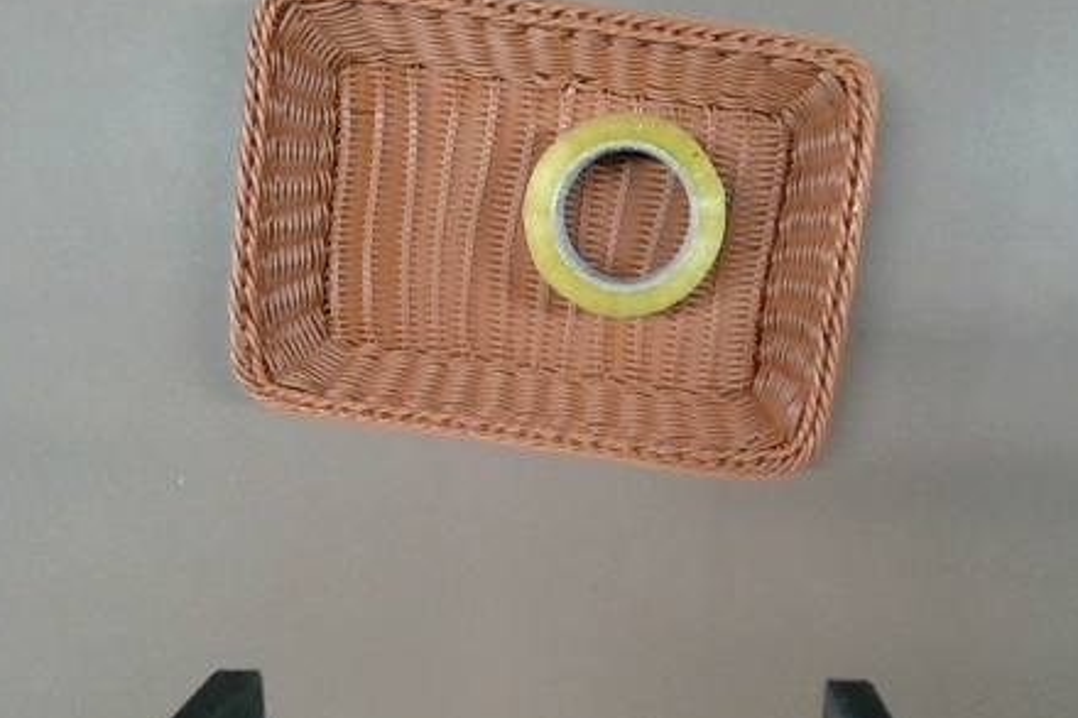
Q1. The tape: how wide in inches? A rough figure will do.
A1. 5 inches wide.

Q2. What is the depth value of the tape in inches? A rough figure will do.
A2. Its depth is about 22 inches.

